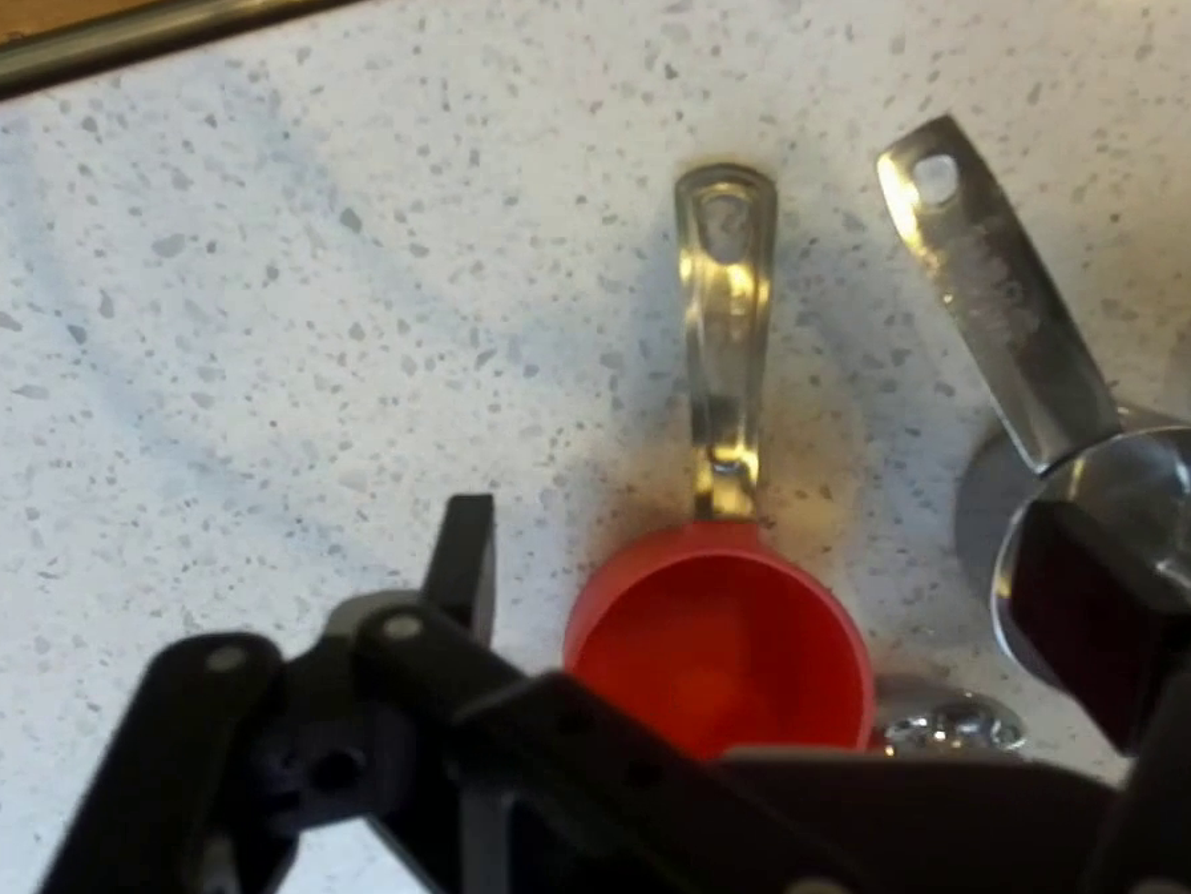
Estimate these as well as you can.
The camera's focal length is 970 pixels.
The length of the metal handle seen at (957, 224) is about 6.7 centimetres.
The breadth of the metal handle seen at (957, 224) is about 1.8 centimetres.
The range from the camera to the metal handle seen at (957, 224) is 17.2 centimetres.
